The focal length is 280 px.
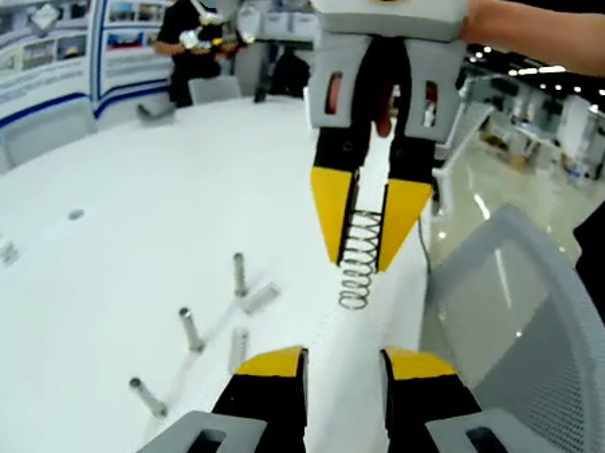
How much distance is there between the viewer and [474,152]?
13.577 feet

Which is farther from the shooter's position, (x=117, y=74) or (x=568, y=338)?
(x=117, y=74)

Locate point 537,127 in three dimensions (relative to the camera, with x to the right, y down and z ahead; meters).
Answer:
(4.626, -1.970, 3.998)

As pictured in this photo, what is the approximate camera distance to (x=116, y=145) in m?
0.75

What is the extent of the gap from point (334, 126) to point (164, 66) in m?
2.74

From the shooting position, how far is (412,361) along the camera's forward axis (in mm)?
87

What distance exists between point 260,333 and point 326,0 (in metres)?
0.29

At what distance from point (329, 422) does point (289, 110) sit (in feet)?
4.58

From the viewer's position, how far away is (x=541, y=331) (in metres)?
0.19

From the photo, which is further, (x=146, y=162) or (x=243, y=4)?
(x=243, y=4)

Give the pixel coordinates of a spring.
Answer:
[361, 260]

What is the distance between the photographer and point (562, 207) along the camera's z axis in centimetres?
275.7

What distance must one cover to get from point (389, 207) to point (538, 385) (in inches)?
8.46

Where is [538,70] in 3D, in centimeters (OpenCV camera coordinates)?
(463.4, -316.3, 357.6)

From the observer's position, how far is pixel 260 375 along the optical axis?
8.3 cm

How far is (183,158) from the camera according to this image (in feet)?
2.24

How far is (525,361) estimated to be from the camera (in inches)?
7.33

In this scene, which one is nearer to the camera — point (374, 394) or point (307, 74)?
point (374, 394)
